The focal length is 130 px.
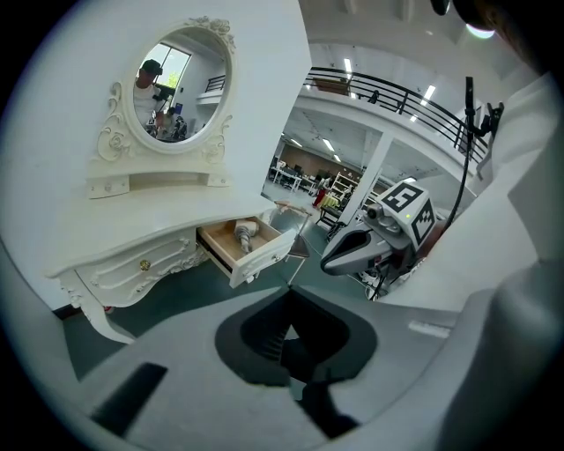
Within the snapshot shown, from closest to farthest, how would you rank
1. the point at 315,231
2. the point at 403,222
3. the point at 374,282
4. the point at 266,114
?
the point at 403,222 → the point at 266,114 → the point at 374,282 → the point at 315,231

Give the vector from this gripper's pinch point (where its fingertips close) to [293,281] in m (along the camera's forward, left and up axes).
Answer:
(1.301, -0.080, -0.576)

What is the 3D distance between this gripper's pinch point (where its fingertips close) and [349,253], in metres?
0.125

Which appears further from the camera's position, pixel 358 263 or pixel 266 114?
pixel 266 114

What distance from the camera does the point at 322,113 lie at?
2.421 metres

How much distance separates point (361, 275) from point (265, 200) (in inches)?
79.39

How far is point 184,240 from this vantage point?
409 mm

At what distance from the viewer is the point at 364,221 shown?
0.718ft

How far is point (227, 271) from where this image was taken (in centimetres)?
42.5

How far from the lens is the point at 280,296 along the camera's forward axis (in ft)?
0.296

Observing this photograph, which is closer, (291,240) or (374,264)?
(374,264)

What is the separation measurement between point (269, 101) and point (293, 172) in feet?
15.889

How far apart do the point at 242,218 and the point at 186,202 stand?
260mm

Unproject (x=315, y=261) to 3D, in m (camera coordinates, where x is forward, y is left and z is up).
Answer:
(1.924, -0.461, -0.543)

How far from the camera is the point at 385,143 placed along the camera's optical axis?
75.42 inches

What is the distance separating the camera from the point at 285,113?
972mm

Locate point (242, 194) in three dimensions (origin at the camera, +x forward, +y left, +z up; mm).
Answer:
(789, 261, 191)

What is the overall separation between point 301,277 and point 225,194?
4.162 ft

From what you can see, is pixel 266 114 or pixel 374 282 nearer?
pixel 266 114

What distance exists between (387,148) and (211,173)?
2903mm

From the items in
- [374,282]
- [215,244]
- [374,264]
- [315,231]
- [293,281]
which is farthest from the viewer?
[315,231]

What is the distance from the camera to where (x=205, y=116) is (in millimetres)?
552

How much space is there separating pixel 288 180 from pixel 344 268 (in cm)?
586.8

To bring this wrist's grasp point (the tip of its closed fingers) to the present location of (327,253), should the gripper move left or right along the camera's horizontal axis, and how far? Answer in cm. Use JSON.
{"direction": "right", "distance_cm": 6.3}

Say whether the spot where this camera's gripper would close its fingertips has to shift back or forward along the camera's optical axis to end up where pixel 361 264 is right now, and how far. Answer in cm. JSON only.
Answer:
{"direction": "forward", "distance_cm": 7.2}

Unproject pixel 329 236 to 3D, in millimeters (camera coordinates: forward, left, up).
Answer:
(2635, -900, -236)

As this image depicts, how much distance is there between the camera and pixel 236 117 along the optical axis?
0.669 m
